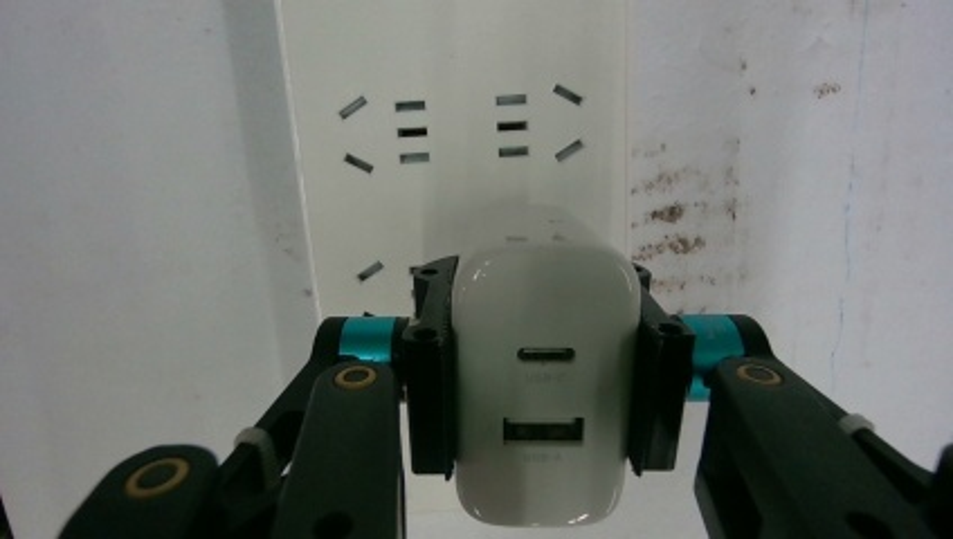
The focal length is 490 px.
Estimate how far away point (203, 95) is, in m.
0.15
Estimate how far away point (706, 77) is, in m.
0.15
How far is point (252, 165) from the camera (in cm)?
15.1
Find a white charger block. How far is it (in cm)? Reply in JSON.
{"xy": [547, 288], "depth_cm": 7.9}
